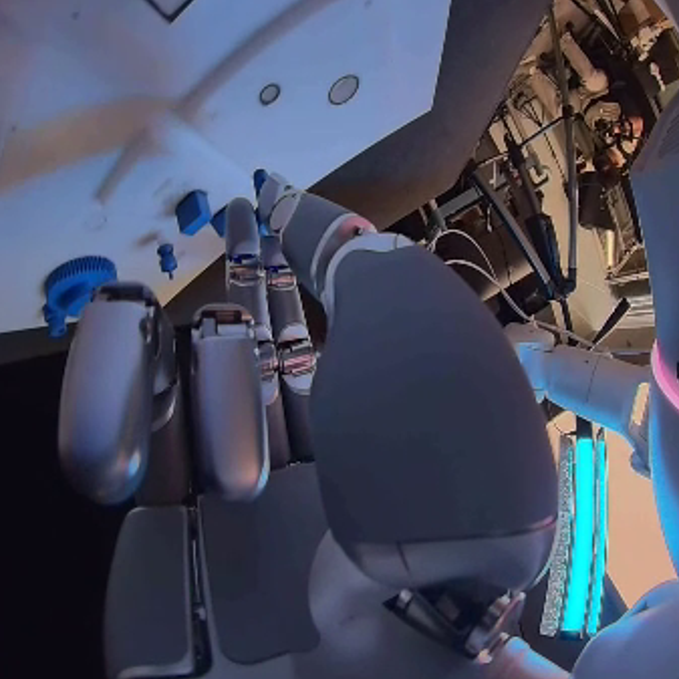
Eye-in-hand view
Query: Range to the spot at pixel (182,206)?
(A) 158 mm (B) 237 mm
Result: A
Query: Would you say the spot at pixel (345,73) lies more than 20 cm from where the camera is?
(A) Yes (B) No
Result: B
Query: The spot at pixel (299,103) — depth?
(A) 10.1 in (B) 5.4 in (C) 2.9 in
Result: B
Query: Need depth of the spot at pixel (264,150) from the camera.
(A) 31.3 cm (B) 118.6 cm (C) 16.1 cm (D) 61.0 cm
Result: C
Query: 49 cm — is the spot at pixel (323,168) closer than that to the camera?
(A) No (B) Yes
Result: B
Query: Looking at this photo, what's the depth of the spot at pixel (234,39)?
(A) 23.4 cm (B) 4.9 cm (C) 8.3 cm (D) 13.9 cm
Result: C
